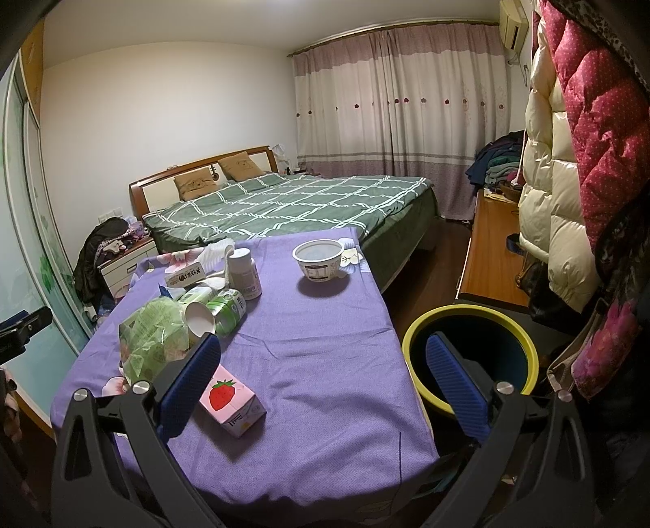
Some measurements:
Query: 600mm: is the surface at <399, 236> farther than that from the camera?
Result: Yes
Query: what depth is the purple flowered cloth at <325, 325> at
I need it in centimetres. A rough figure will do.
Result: Close to 35cm.
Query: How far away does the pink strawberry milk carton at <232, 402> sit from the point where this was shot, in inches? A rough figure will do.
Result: Close to 8in.
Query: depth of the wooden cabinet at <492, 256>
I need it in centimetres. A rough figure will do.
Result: About 79cm from the camera.
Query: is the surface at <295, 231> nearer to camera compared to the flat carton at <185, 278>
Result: No
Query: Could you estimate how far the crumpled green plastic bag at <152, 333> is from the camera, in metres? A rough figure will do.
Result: About 0.23m from the camera.
